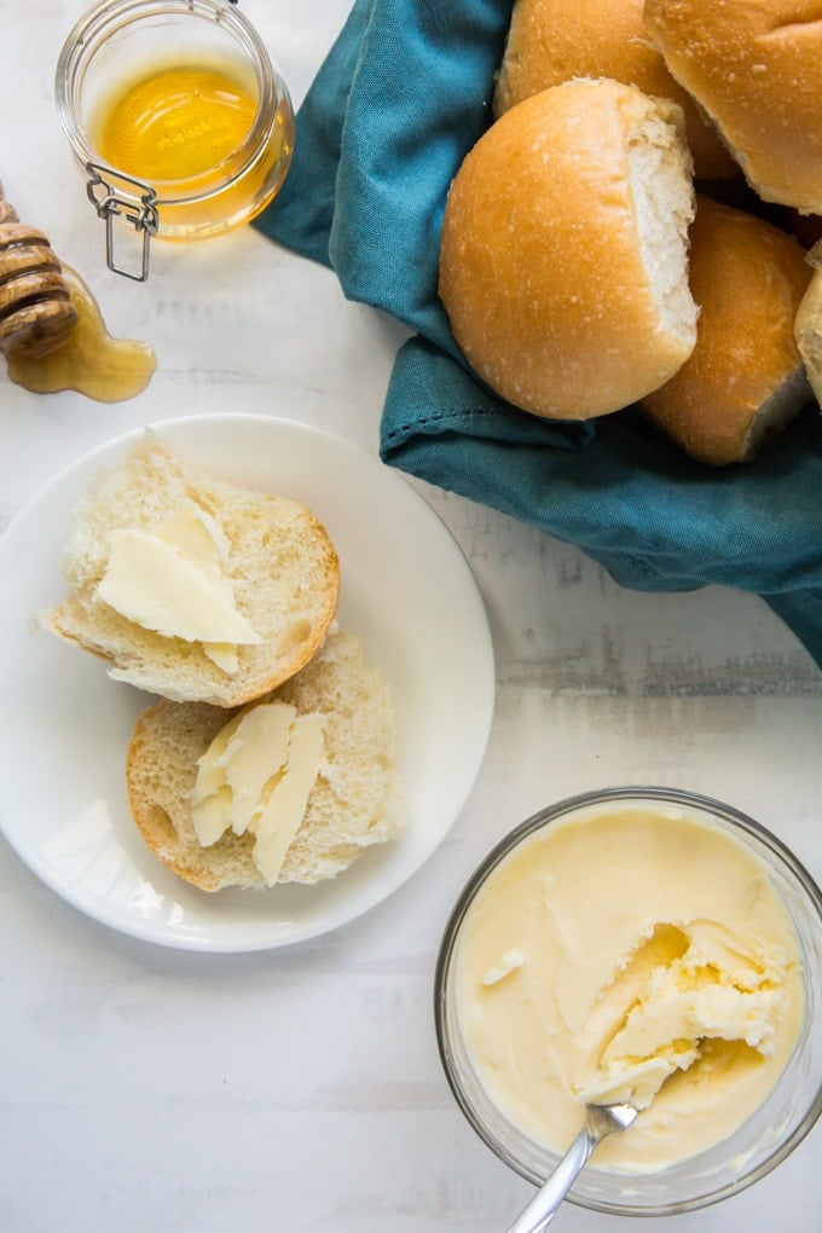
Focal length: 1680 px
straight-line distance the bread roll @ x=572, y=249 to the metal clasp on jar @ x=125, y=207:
0.134 m
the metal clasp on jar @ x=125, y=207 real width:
0.016 m
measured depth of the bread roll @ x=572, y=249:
0.398 m
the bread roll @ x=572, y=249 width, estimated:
0.081 m
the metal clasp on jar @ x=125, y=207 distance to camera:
0.459 m
